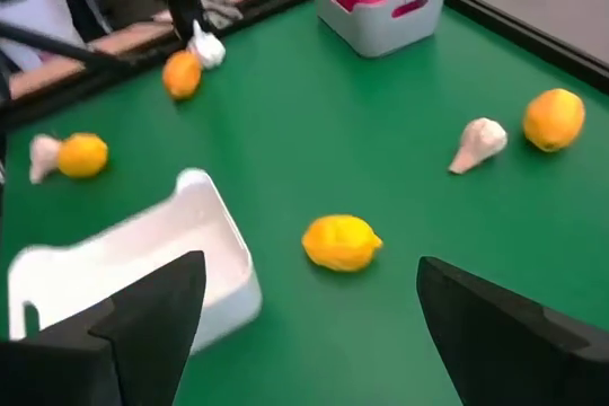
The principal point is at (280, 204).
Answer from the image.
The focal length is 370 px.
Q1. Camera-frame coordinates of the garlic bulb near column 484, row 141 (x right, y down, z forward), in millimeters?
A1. (204, -63, 367)

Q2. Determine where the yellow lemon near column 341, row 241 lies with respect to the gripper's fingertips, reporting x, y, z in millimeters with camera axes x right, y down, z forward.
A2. (42, 14, 213)

